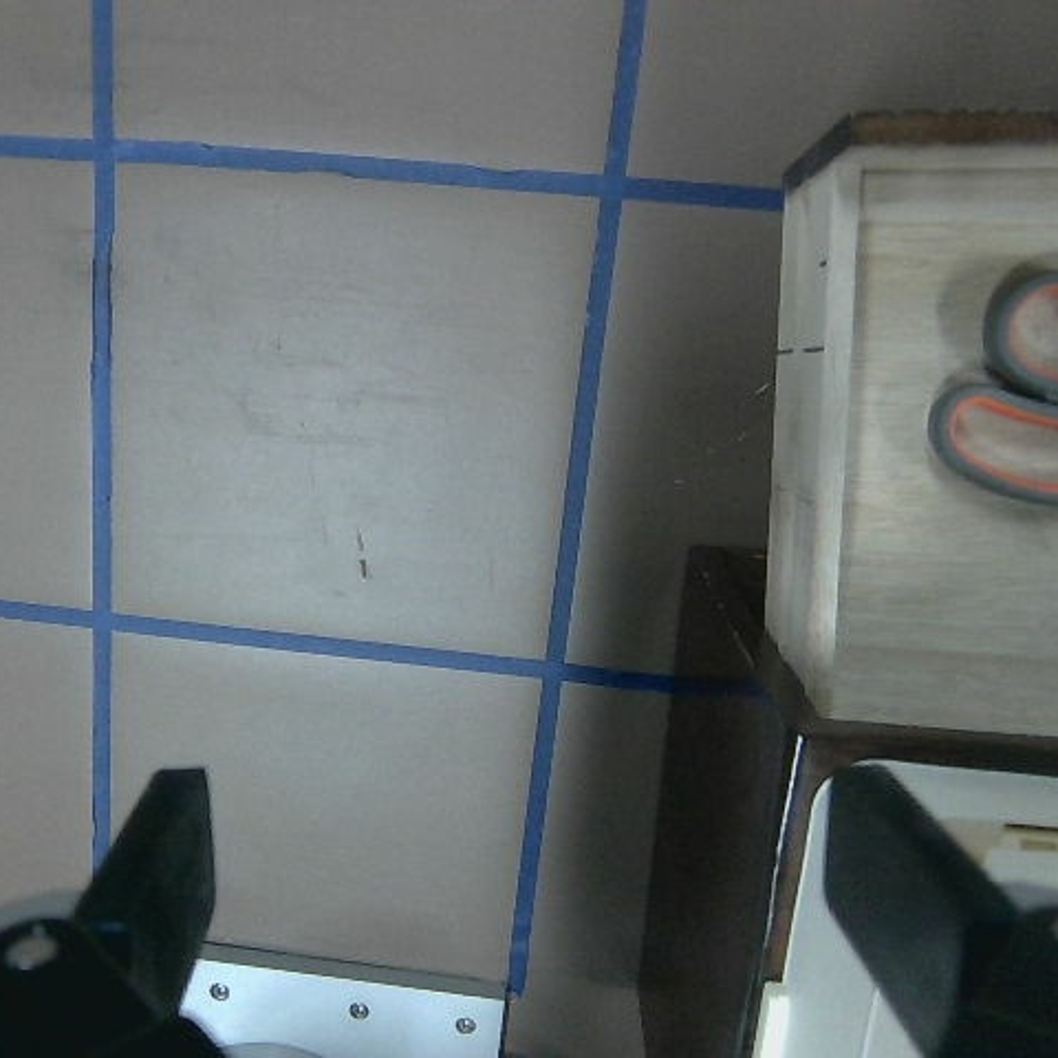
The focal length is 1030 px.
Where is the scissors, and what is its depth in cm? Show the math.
Location: (1041, 430)
Endpoints: (1030, 272), (1030, 501)
Span in the image = 501 − 272 = 229 px
Real span ≈ 7.9 cm
Depth = focal length × real span / span in the image = 1030 × 7.9 / 229 = 35.5 cm
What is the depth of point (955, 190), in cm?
32.3
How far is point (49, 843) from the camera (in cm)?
57.8
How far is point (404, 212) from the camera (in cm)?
47.9
